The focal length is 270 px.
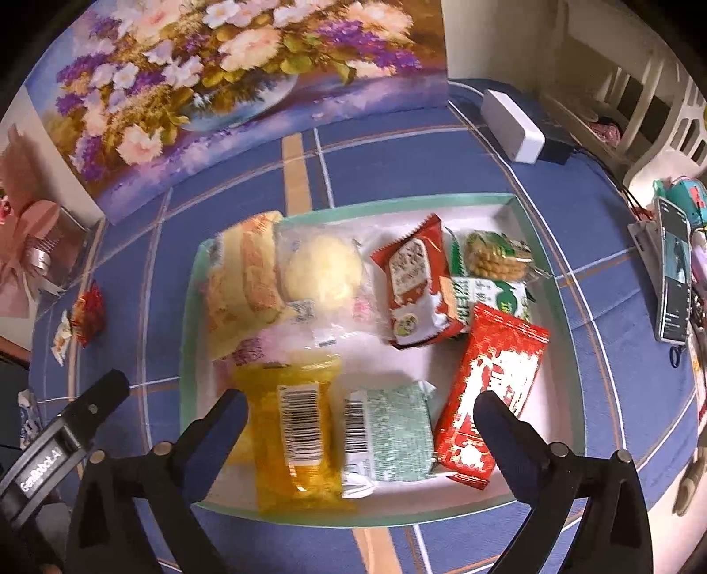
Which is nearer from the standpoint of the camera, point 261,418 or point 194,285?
point 261,418

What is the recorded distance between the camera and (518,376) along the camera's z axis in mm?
151

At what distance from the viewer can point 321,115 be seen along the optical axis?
0.289 metres

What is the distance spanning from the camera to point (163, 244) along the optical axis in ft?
0.902

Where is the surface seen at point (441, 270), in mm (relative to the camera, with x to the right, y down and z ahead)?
(54, -26, 169)

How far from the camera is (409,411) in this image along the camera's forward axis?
0.151m

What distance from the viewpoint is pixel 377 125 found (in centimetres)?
29.0

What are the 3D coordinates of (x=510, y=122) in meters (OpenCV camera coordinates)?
(0.176, -0.217, 0.221)

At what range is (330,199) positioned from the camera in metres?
0.253

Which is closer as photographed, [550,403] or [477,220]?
[550,403]

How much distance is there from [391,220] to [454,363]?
0.418 feet

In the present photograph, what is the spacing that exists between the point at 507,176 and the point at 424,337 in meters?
0.219

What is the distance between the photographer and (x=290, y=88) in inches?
9.79

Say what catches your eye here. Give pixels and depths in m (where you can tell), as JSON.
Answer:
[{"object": "white box", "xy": [513, 124], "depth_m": 0.216}, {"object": "phone", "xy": [674, 283]}]

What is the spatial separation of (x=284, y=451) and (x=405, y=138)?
0.332 metres

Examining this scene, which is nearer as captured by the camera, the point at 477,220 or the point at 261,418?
the point at 261,418

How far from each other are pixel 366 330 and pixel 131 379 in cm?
26.8

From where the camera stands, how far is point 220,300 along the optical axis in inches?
5.70
